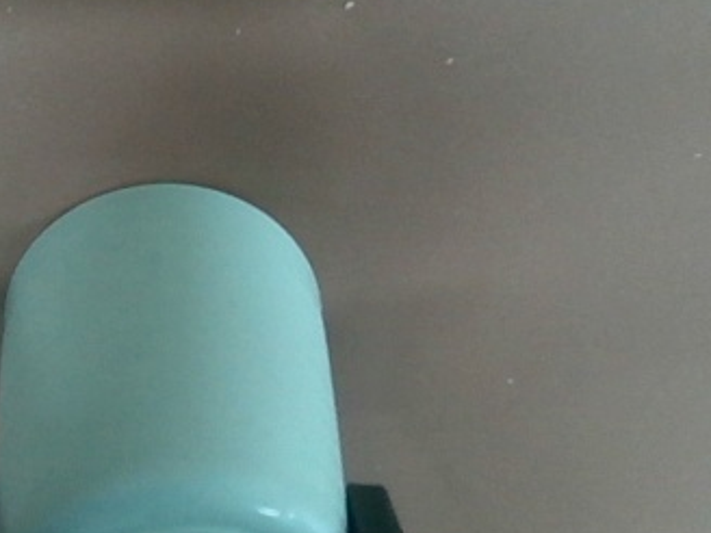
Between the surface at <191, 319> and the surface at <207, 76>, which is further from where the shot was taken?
surface at <207, 76>
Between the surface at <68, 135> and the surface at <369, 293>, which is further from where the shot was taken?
surface at <369, 293>
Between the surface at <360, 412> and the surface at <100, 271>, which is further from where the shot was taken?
surface at <360, 412>
